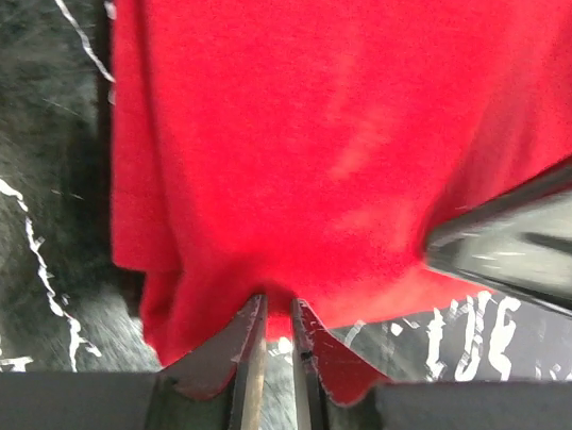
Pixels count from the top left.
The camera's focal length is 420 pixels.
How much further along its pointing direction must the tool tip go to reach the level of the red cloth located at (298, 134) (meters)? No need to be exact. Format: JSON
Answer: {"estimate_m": 0.04}
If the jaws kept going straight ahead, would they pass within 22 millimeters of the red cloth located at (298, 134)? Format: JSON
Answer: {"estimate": false}
